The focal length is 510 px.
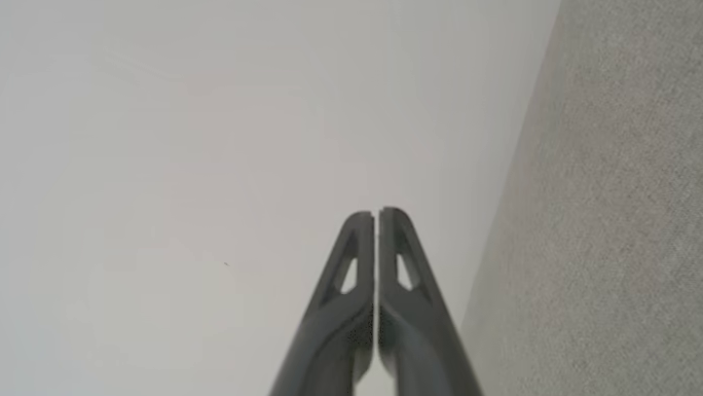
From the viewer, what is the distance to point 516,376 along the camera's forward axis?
1.263 ft

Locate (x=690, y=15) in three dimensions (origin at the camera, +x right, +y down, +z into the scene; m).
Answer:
(0.145, -0.077, 0.204)

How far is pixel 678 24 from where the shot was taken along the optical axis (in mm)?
212

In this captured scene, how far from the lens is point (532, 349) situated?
1.160 feet

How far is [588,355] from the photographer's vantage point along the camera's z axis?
27.7 centimetres

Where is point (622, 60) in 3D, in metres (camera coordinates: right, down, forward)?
(0.143, -0.072, 0.256)

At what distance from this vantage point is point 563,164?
0.32m

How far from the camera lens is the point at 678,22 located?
21.2cm

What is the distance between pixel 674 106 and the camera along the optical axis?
0.21 m

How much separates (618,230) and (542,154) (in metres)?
0.12

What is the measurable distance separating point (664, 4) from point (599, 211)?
0.359 ft

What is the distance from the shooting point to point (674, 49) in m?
0.21

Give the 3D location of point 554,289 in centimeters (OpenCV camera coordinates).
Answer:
(12.9, 5.8, 32.6)

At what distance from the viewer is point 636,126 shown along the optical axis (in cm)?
24.0
